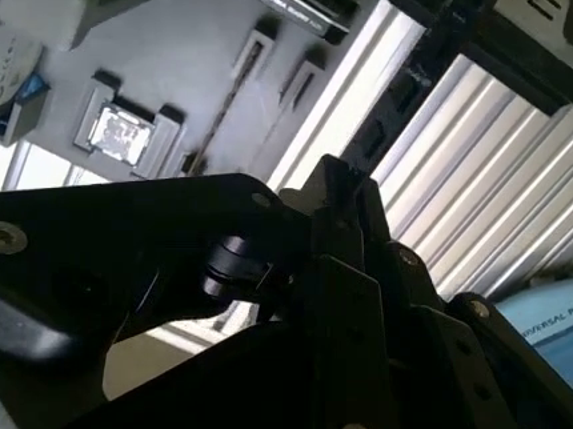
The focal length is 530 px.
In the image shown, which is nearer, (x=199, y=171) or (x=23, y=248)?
(x=23, y=248)

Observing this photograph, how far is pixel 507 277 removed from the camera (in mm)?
429

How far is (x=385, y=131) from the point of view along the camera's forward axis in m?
0.141

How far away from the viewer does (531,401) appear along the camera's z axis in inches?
3.63

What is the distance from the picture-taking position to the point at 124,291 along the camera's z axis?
0.253 feet

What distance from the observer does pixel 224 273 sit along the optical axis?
105 mm

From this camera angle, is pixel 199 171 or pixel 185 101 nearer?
pixel 185 101

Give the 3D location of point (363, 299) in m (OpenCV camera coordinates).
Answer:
(0.013, 0.014, 0.090)

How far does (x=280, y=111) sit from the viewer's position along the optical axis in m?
0.360

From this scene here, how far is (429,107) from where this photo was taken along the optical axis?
1.183ft

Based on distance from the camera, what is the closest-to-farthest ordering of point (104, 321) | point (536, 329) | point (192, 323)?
point (104, 321), point (536, 329), point (192, 323)

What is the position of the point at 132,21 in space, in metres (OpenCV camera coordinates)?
(-0.097, -0.122, 0.338)

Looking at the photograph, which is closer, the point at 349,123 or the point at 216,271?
the point at 216,271

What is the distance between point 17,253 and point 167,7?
293mm

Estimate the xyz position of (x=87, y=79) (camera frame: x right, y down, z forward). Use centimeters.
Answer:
(-13.2, -9.0, 35.9)

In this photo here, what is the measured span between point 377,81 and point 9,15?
0.223 meters

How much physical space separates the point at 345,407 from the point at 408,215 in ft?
1.155

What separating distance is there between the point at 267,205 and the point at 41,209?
0.139 feet

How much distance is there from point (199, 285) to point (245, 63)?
0.846ft

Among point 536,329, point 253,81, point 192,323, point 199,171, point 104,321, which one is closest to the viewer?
point 104,321

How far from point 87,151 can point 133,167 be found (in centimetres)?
3.4

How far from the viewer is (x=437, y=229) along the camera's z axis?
0.409 m

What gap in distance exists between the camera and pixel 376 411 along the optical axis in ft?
0.222
